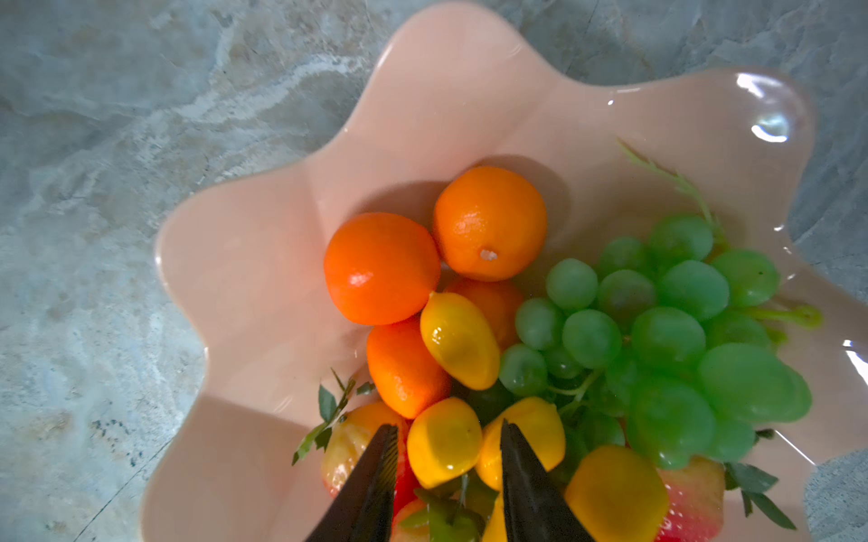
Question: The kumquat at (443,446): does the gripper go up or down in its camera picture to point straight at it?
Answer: down

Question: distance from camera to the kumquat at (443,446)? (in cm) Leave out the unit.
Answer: 10.8

